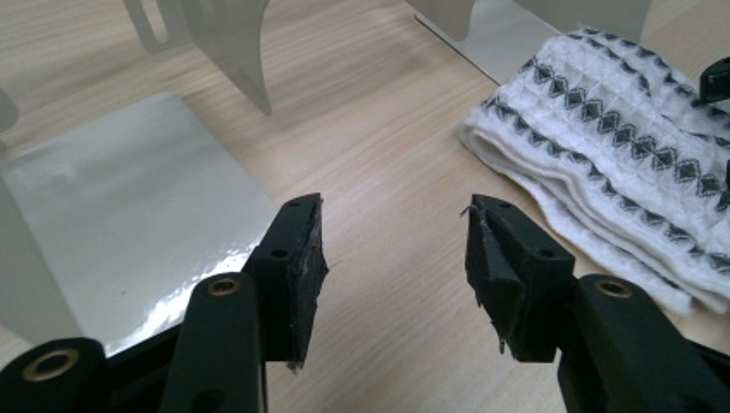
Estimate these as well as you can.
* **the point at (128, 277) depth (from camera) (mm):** 146
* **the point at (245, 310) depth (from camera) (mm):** 63
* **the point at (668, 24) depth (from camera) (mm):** 283
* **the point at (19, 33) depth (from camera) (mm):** 227
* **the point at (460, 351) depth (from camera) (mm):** 139
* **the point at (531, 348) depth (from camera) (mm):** 77
